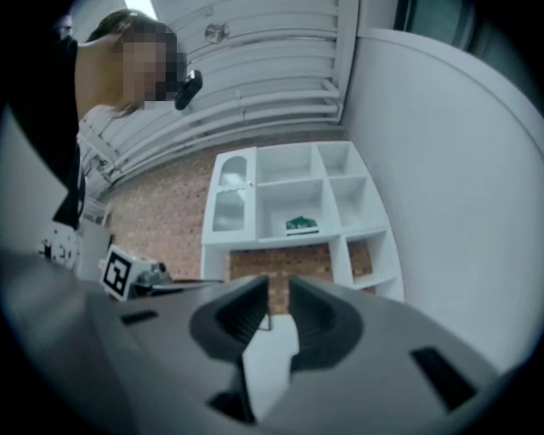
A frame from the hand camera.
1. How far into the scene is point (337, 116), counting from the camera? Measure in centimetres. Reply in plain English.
Along the camera's viewing axis, point (337, 116) is 110.8 centimetres out.
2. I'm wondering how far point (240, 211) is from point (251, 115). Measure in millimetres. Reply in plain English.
The real-world distance between point (251, 115) and point (240, 211) is approximately 1079 millimetres.
